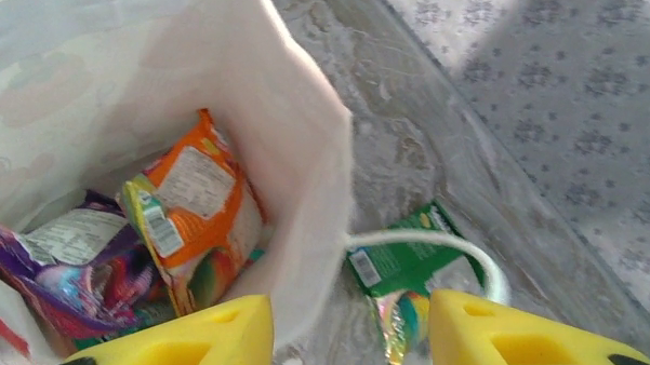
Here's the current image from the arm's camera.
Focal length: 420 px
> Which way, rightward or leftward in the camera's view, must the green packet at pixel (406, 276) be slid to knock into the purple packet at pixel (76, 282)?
Leftward
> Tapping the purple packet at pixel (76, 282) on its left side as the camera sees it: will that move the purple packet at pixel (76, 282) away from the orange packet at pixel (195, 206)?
No
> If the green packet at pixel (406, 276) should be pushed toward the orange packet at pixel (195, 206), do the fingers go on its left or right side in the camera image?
Right
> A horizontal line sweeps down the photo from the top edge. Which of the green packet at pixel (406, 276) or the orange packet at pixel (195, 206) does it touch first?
The orange packet
